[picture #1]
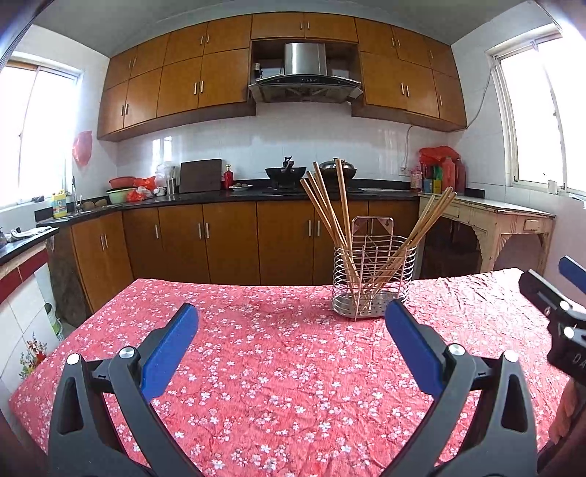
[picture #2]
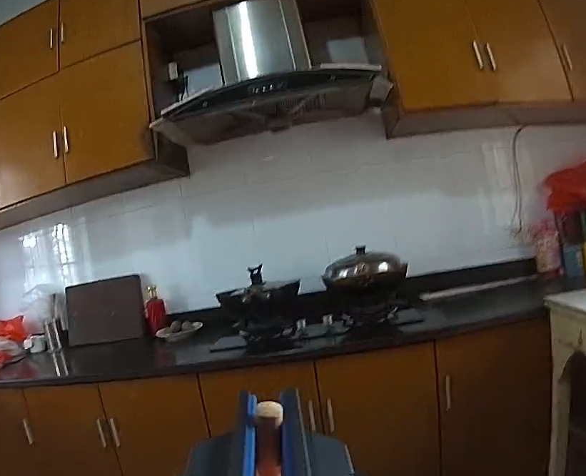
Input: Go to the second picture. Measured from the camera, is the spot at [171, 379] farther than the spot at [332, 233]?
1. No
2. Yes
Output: 1.
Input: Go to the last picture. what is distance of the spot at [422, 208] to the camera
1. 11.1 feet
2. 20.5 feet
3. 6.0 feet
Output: 3.
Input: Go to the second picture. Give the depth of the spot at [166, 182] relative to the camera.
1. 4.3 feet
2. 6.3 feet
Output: 2.
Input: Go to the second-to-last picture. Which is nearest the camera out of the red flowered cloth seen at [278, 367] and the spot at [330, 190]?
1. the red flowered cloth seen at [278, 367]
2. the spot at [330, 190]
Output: 1.
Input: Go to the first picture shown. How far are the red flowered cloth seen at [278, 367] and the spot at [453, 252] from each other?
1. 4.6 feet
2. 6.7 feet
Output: 1.
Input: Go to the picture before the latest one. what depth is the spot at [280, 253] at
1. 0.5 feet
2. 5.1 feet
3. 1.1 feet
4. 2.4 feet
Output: 2.
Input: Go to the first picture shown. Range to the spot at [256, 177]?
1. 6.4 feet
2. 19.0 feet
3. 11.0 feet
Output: 1.
